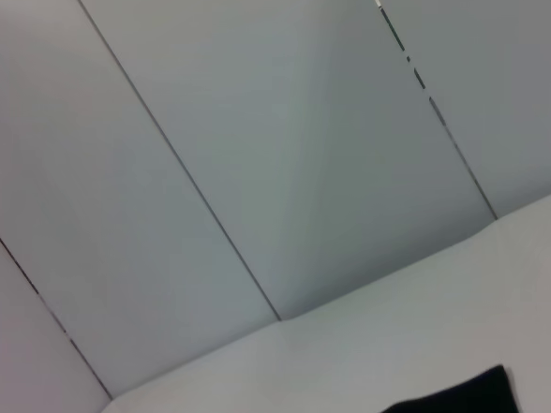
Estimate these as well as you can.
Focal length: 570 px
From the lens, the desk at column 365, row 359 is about 26.6 inches away.
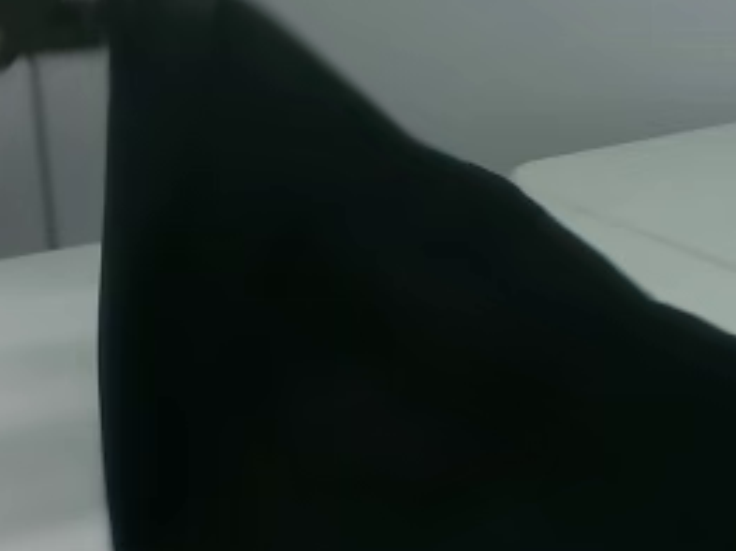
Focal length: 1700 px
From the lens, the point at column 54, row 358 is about 25.3 inches away.
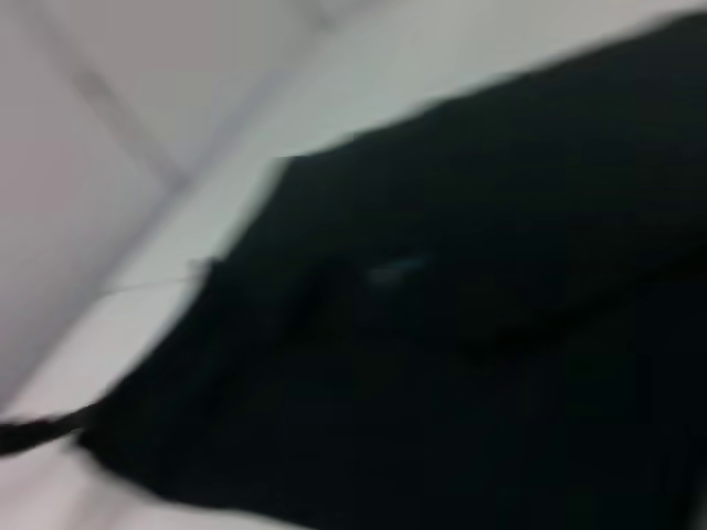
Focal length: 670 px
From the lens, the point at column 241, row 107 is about 40.7 inches away.
